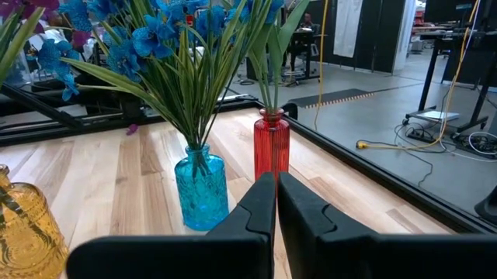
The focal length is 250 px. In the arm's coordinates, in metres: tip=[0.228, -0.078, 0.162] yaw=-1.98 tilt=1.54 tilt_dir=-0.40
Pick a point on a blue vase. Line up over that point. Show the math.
Blue vase: at (201, 190)
Spot straight below the gripper: below the picture
Error right in the picture ≈ -0.077 m
Error up in the picture ≈ 0.170 m
Picture right, in the arm's axes = (cos(yaw), sin(yaw)) = (cos(-1.98), sin(-1.98)) = (-0.398, -0.917)
Picture up, in the arm's axes = (-sin(yaw), cos(yaw)) = (0.917, -0.398)
Move = error right × picture right + error up × picture up = -0.077 × (-0.398, -0.917) + 0.170 × (0.917, -0.398) = (0.187, 0.003) m
Target = tip + move = (0.228, -0.078) + (0.187, 0.003) = (0.415, -0.075) m
Length of the move = √(0.187² + 0.003²) = 0.187 m
Lined up already (within 0.02 m)? 0.187 ≥ 0.02, so no
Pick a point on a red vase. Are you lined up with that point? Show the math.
Red vase: at (271, 147)
Spot straight below the gripper: below the picture
Error right in the picture ≈ 0.013 m
Error up in the picture ≈ 0.236 m
Picture right, in the arm's axes = (cos(yaw), sin(yaw)) = (cos(-1.98), sin(-1.98)) = (-0.398, -0.917)
Picture up, in the arm's axes = (-sin(yaw), cos(yaw)) = (0.917, -0.398)
Move = error right × picture right + error up × picture up = 0.013 × (-0.398, -0.917) + 0.236 × (0.917, -0.398) = (0.211, -0.106) m
Target = tip + move = (0.228, -0.078) + (0.211, -0.106) = (0.439, -0.184) m
Length of the move = √(0.211² + (-0.106)²) = 0.236 m
Lined up (within 0.02 m)? 0.236 ≥ 0.02, so no
